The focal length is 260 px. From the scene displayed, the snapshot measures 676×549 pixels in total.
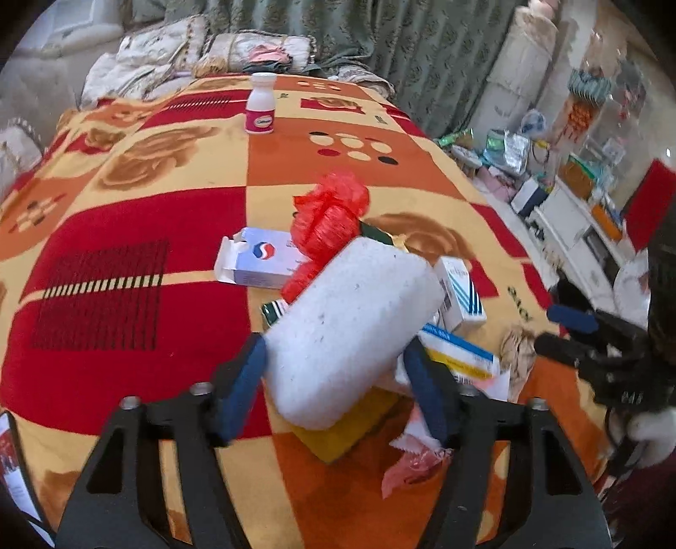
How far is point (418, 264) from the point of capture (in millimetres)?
106

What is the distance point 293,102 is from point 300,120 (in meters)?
0.14

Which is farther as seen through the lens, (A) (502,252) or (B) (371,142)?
(B) (371,142)

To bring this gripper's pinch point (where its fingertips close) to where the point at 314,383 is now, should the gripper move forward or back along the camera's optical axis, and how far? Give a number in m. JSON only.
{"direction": "back", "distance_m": 0.032}

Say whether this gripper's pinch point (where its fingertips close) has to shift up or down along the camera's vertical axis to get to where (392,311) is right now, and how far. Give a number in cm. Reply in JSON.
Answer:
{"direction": "up", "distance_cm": 2.0}

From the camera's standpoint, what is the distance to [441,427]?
0.06m

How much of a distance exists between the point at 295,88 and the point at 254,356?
77.8cm

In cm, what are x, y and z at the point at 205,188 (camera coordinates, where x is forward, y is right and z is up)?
(26.2, -14.9, 10.1)

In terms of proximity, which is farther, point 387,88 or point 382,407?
point 387,88

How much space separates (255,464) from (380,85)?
4.573 ft

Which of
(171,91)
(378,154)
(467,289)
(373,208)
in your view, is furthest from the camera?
(171,91)

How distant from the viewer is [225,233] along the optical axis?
8.97 inches

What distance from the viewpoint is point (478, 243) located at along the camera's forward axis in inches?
12.13

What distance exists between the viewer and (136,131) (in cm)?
34.4

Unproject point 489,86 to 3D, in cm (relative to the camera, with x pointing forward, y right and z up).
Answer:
(152.1, 136.0, 165.8)

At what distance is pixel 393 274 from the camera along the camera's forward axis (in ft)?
0.36

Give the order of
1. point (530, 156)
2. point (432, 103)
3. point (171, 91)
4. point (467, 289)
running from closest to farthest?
point (467, 289) → point (171, 91) → point (530, 156) → point (432, 103)

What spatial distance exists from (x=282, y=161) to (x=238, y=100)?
1.107 feet

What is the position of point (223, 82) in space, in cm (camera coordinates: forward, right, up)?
(60.3, -35.5, 61.7)

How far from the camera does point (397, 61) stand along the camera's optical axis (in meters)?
1.45

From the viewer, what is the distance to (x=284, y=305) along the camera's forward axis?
0.559 ft

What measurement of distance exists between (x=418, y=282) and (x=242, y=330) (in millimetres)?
129

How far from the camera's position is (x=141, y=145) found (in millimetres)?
302

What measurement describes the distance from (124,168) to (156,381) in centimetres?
31.5

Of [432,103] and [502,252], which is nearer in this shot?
[502,252]

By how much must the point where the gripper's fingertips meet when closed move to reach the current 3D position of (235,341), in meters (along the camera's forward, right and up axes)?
(0.039, -0.069, -0.012)

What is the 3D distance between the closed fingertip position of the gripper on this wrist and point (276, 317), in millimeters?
51
